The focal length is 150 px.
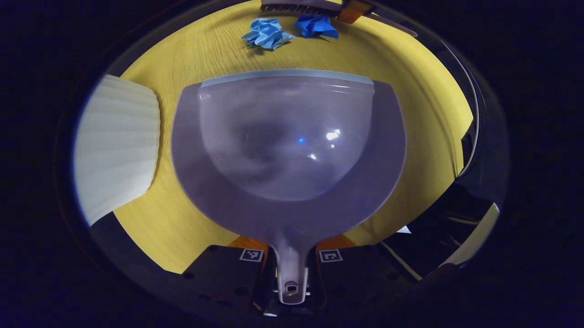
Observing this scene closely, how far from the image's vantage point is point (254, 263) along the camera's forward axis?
2.61 inches
